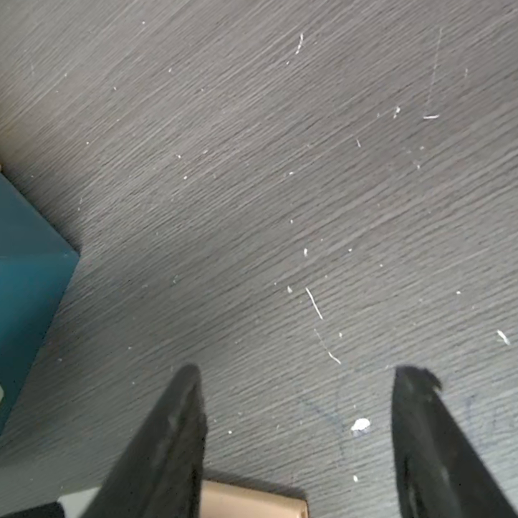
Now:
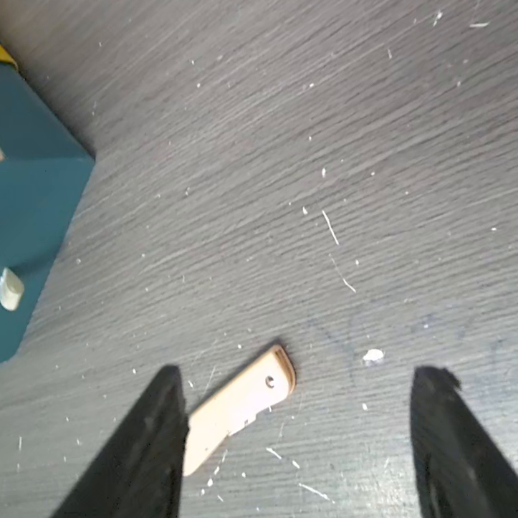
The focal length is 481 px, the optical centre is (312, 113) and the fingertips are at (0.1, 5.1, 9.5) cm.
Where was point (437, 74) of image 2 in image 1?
[399, 159]
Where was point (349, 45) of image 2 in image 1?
[323, 137]
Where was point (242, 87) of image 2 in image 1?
[227, 178]
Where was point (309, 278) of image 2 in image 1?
[296, 354]
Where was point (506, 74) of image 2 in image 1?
[456, 157]
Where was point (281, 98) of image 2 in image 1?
[264, 186]
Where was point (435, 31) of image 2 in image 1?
[396, 123]
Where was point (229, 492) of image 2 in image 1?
out of view
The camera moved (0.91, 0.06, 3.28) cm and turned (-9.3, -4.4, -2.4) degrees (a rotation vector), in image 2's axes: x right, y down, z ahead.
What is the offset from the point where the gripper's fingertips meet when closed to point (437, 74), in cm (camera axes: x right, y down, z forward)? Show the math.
Match in image 1: (399, 159)
Lens distortion: small, but non-square pixels can throw off triangulation
Estimated depth ≈ 21.2 cm
Right of the camera = (x − centre x) × depth / focal length = (437 − 312) × 21.2 / 481 = 5.5 cm
Down from the camera = (y − centre y) × depth / focal length = (74 − 113) × 21.2 / 481 = -1.7 cm
Offset = (right, down, depth) − fingertips = (5.5, -1.7, 21.2) − (0.1, 5.1, 9.5) = (5.4, -6.8, 11.7) cm
Would closing now pinch that exact spot? no
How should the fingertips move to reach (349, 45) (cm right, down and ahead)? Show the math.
Match in image 1: (323, 137)
Lens distortion: small, but non-square pixels can throw off triangulation
Estimated depth ≈ 23.7 cm
Right of the camera ≈ 1.8 cm
Down from the camera ≈ -3.1 cm
Offset = (right, down, depth) − fingertips = (1.8, -3.1, 23.7) − (0.1, 5.1, 9.5) = (1.7, -8.2, 14.2) cm
Would closing now pinch that exact spot? no
